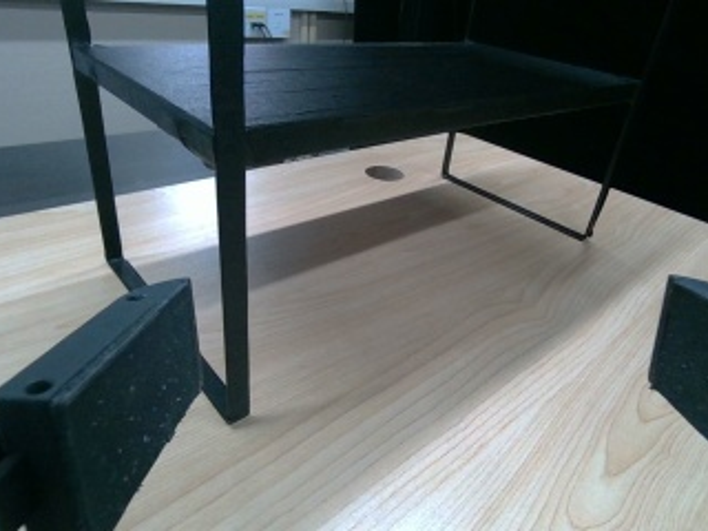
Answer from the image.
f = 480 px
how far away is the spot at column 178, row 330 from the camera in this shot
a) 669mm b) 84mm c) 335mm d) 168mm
b)
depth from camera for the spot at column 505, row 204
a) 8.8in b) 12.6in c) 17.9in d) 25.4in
d)
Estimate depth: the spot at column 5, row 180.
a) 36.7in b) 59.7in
b)
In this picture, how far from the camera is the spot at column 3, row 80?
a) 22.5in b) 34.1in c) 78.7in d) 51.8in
d)
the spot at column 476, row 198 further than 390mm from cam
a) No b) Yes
b)
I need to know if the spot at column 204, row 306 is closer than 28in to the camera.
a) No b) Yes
b)
